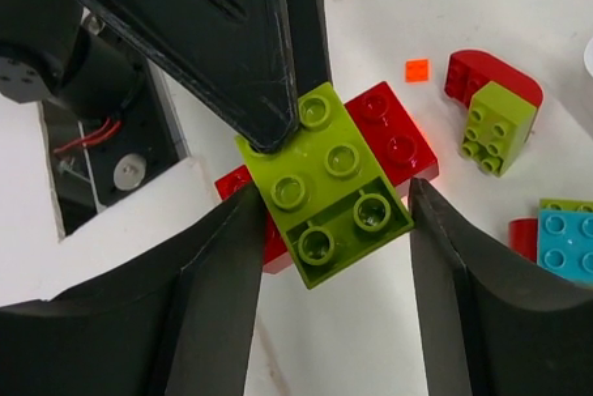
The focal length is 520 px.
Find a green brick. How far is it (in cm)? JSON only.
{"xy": [491, 106], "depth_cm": 28.7}
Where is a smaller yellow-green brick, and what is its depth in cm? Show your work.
Location: (325, 181)
Endpoints: (291, 138), (362, 257)
Apparent size = sqrt((362 - 291)**2 + (257 - 138)**2) = 139 px
True size ~ 3.6 cm
Depth = focal length * true size / apparent size = 520 * 3.6 / 139 = 13.5 cm
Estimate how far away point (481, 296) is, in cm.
7.1
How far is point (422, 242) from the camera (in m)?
0.115
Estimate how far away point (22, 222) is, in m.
0.420
